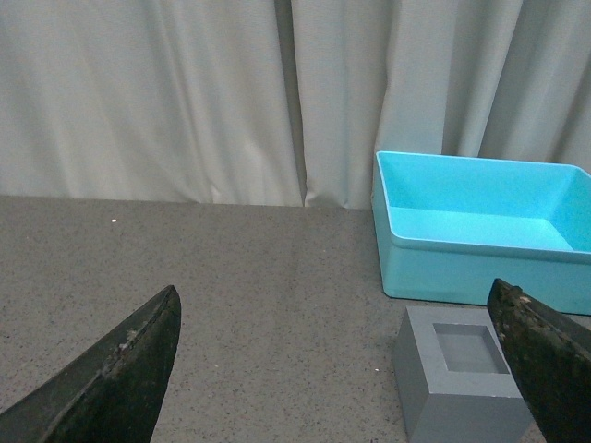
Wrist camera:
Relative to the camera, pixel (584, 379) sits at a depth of 70mm.
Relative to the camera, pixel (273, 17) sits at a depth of 495mm.
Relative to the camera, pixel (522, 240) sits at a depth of 586mm.
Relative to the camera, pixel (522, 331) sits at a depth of 85mm.
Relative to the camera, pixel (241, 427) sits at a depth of 335mm.
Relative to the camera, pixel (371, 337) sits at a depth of 423mm.
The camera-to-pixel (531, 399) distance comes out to 84mm.
